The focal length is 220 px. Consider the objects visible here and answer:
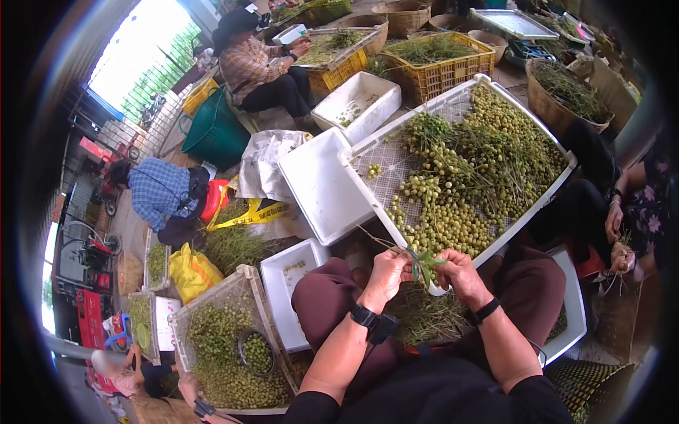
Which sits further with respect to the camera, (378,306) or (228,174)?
(228,174)

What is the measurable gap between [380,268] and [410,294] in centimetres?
48.7

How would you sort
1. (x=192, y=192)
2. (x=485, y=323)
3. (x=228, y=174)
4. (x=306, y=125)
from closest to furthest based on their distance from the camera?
(x=485, y=323), (x=192, y=192), (x=306, y=125), (x=228, y=174)

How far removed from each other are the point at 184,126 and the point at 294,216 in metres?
3.228

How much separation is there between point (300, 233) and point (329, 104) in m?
0.773

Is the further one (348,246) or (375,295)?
(348,246)

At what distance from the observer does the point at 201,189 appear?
1062 mm

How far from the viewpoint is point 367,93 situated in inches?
47.76

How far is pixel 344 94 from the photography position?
115.4cm

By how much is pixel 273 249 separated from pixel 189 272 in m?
0.513

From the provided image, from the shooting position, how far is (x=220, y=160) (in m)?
1.430

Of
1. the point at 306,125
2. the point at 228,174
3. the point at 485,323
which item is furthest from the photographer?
the point at 228,174

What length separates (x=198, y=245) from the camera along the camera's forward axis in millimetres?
1153

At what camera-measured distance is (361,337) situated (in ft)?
1.292

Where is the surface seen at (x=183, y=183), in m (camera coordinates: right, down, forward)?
(-0.983, -0.231, 0.954)

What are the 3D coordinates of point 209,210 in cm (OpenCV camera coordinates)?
(-88.7, -8.0, 111.8)

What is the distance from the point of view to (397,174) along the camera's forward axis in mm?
732

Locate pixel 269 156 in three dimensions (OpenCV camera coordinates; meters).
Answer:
(-0.414, -0.328, 0.978)

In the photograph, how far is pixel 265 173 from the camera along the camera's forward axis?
973 mm

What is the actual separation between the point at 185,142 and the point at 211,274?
1019mm

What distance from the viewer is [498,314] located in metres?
0.338

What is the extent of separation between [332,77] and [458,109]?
0.917 metres

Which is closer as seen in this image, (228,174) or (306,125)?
(306,125)
